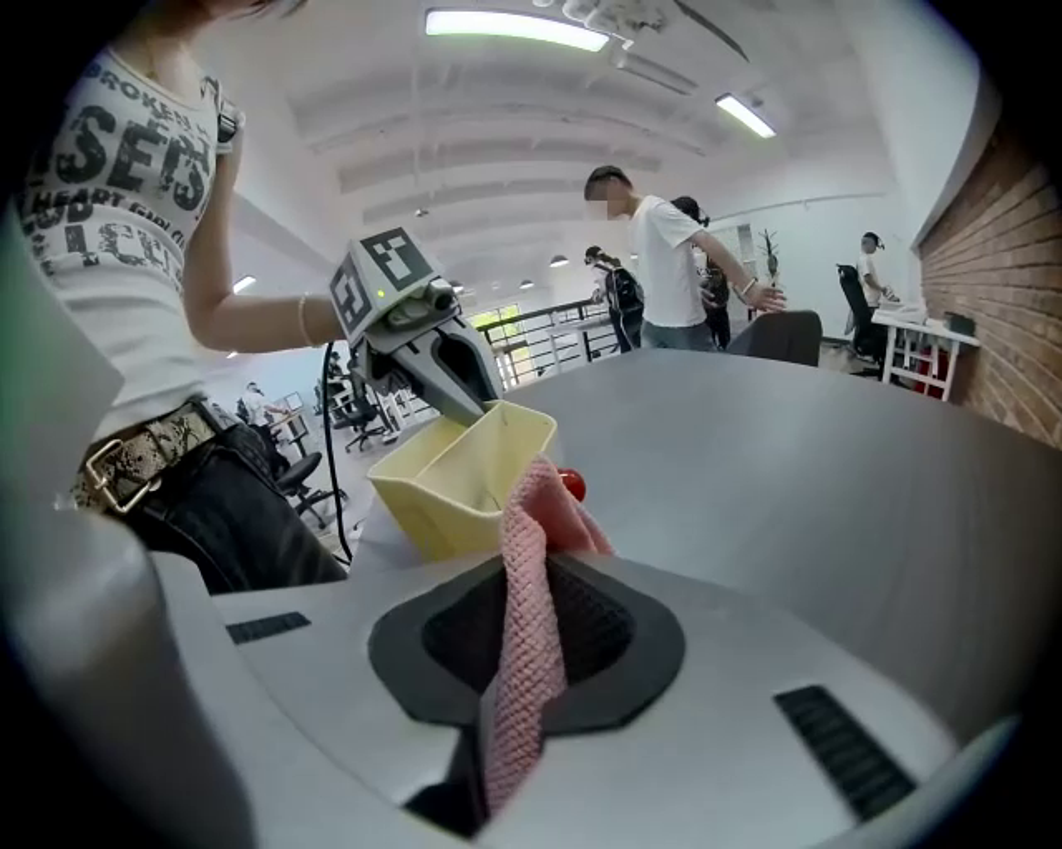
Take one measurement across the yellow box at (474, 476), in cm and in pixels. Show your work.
Real size ~ 14.5 cm
Edge pixels: (405, 529), (552, 418)
Size in pixels = sqrt((552 - 405)**2 + (529 - 418)**2) = 184 px
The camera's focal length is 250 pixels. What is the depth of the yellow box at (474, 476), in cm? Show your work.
Distance from the camera = focal length * real size / size in pixels = 250 * 14.5 / 184 = 19.7 cm
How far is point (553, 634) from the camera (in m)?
0.07
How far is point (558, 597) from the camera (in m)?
0.08
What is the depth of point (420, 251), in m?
0.19
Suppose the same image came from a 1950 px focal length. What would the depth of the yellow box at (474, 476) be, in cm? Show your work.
Distance from the camera = focal length * real size / size in pixels = 1950 * 14.5 / 184 = 153.7 cm
